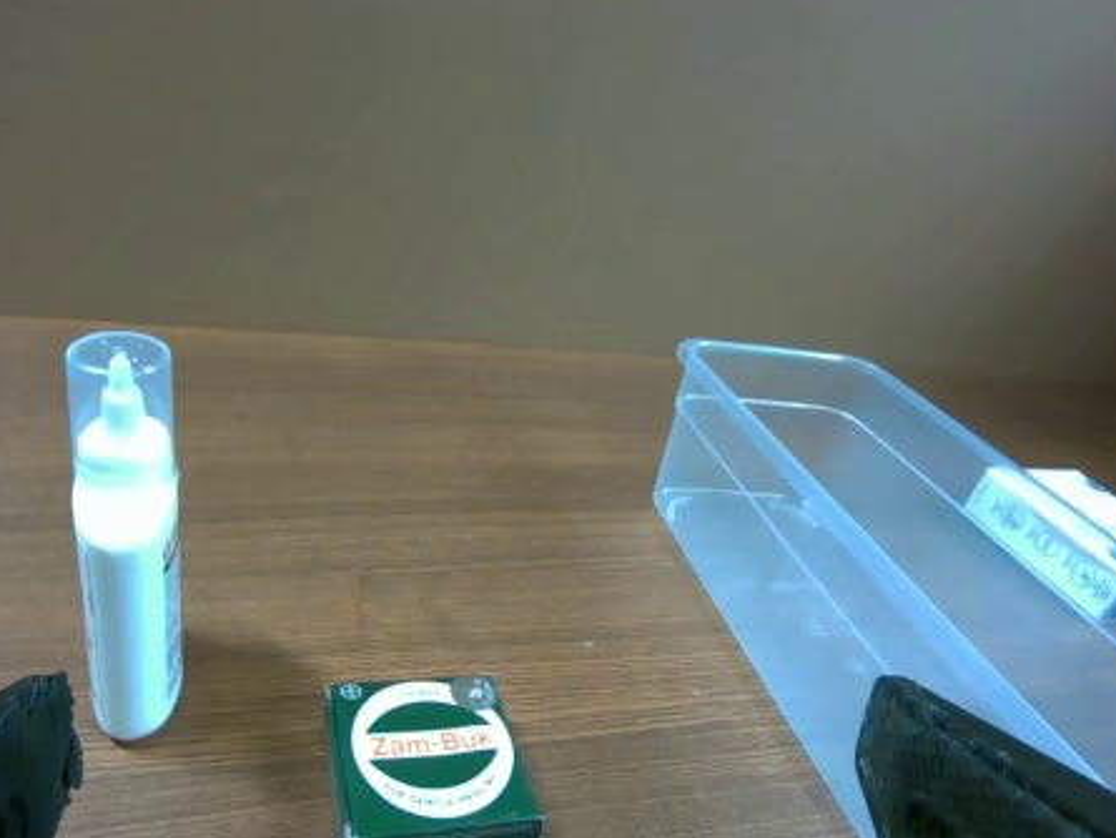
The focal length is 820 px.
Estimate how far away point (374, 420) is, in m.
0.518
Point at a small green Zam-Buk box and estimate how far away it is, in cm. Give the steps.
Location: (440, 814)
Edges: (335, 784), (522, 763)
Size in pixels = √((522 - 335)² + (784 - 763)²) = 188 px
Physical size ≈ 6.3 cm
Depth = focal length · physical size / size in pixels = 820 · 6.3 / 188 = 27.5 cm
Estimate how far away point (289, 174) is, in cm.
54.8
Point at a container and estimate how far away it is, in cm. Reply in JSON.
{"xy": [803, 563], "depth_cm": 33.8}
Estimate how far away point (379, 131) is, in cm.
54.7
